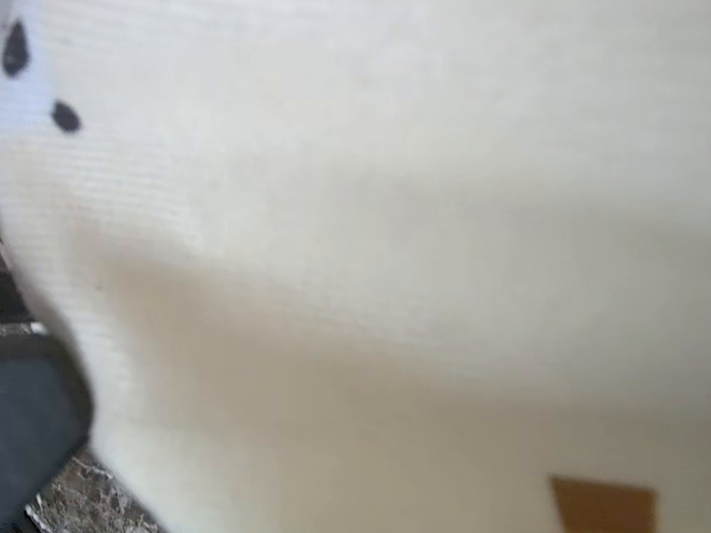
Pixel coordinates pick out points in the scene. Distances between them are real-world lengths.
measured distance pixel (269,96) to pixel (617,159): 3.3 cm.
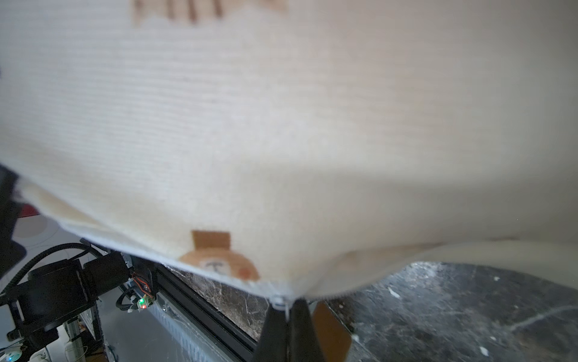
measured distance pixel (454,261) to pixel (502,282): 3.1 cm.
